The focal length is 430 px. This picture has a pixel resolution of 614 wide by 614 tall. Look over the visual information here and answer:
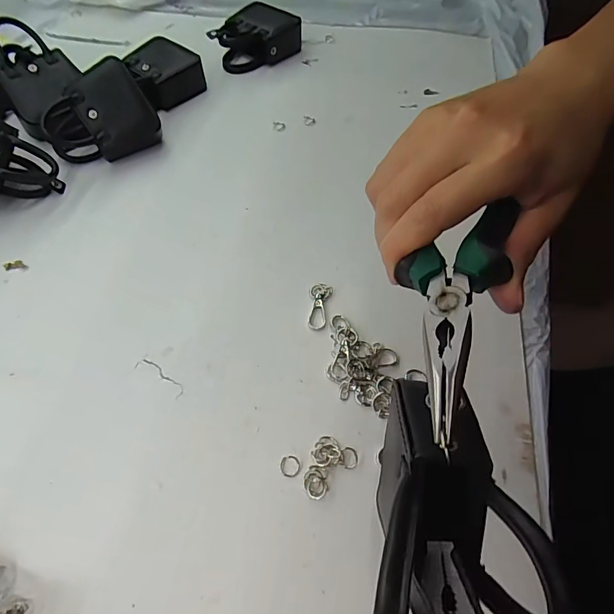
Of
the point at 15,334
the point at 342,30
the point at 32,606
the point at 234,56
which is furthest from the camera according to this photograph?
the point at 342,30

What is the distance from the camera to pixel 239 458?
0.898ft

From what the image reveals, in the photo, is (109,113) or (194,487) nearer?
(194,487)

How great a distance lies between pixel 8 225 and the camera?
373 mm

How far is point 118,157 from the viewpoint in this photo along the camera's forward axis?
419 mm

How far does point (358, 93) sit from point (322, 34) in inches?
4.87

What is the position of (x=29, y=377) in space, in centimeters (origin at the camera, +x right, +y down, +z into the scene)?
(-19.3, 4.9, 30.0)

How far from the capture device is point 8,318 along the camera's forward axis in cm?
32.8

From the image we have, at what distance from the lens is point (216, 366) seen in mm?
308

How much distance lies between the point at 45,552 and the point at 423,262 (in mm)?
259

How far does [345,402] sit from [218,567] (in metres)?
0.121

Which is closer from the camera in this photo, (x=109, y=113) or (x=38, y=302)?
(x=38, y=302)

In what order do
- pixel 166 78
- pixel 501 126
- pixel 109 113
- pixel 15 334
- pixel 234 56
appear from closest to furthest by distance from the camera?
pixel 501 126
pixel 15 334
pixel 109 113
pixel 166 78
pixel 234 56

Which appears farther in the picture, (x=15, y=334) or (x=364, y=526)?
(x=15, y=334)

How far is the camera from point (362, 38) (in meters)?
0.554

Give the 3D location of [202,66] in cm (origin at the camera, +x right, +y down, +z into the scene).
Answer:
(-11.4, -26.3, 47.0)

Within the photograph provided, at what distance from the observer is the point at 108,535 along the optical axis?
0.816 ft

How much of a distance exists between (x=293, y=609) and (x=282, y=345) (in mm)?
157

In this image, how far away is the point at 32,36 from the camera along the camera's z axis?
0.415m

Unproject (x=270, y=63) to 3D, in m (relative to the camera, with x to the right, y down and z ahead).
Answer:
(-0.043, -0.286, 0.506)

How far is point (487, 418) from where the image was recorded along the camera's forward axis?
28.9 centimetres

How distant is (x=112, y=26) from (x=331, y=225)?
0.445 m

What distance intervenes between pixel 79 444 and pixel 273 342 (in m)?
0.142
